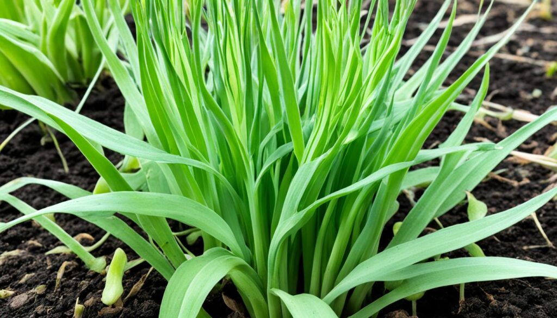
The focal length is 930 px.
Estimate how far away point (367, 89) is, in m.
0.691
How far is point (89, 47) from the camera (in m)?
1.070
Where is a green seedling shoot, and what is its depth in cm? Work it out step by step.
Pixel: (115, 278)
Endpoints: (109, 305), (121, 249)
Size in pixels = √((121 - 109)² + (305 - 249)²) = 57 px
Physical size ≈ 4.5 cm
Distance from the camera = focal length × physical size / size in pixels = 930 × 4.5 / 57 = 73.4 cm
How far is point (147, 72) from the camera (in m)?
0.697
